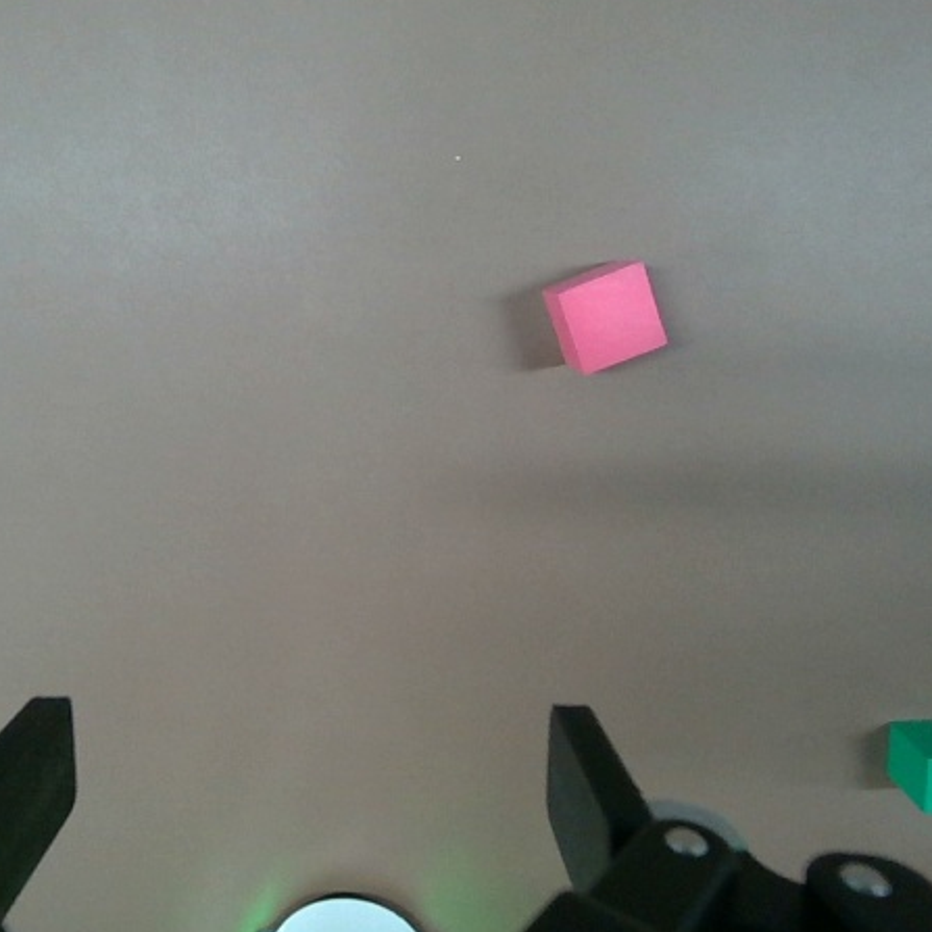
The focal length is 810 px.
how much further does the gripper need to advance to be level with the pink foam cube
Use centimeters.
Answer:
39 cm or so.
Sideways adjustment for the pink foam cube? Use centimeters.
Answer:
17 cm to the right.
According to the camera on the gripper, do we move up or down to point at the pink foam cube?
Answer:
The gripper should go up.
